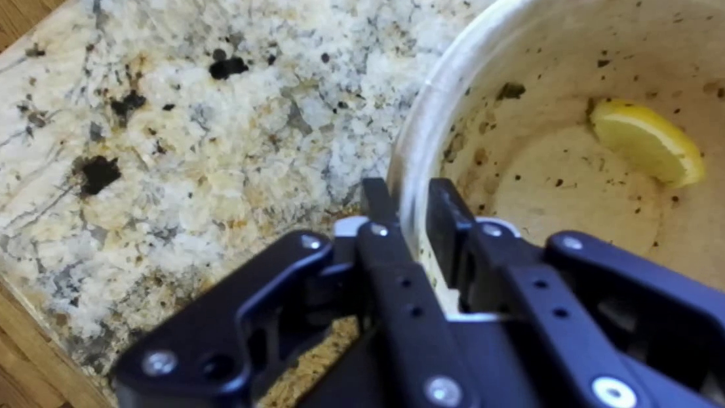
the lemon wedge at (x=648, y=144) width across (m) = 0.025
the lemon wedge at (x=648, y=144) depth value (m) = 0.206
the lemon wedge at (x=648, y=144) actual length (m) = 0.055
